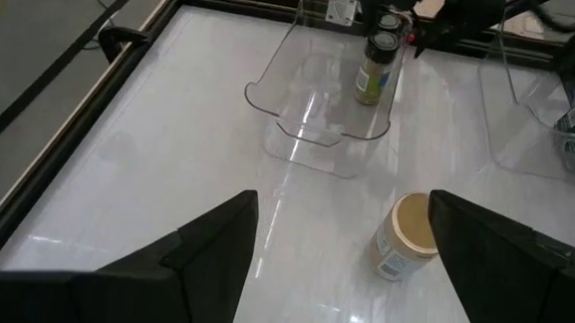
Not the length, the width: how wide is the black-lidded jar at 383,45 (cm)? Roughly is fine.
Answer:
4 cm.
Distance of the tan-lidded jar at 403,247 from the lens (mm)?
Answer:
284 mm.
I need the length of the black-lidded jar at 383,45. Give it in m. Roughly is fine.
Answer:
0.11 m.
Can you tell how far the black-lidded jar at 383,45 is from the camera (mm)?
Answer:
429 mm.
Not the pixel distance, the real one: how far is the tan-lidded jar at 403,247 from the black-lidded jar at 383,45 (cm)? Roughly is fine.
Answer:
27 cm.
